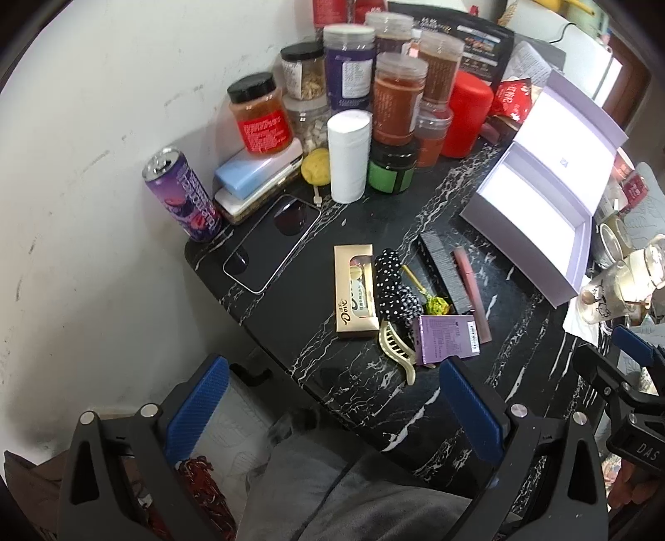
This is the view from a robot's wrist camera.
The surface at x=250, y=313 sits 299 mm from the camera.
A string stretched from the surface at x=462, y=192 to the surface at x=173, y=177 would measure 411 mm.
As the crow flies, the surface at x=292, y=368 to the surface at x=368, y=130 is 281 mm.
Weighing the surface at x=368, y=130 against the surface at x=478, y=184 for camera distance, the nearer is the surface at x=368, y=130.
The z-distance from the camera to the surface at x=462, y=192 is 361 mm.
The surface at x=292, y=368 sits 275 mm from the camera.
